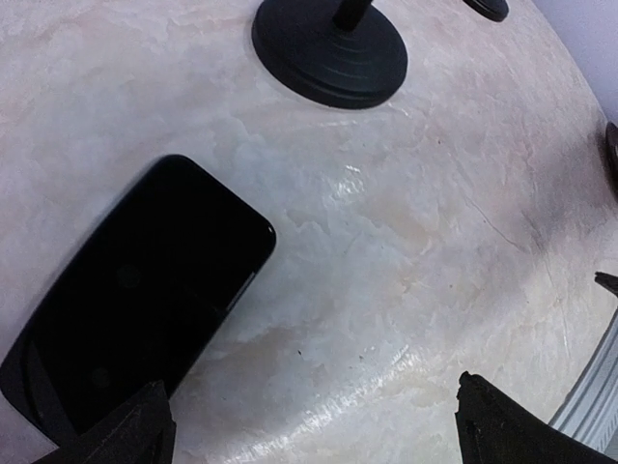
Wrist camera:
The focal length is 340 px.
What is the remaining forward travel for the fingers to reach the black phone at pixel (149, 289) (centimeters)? Approx. 4.9 centimeters.
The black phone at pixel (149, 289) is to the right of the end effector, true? No.
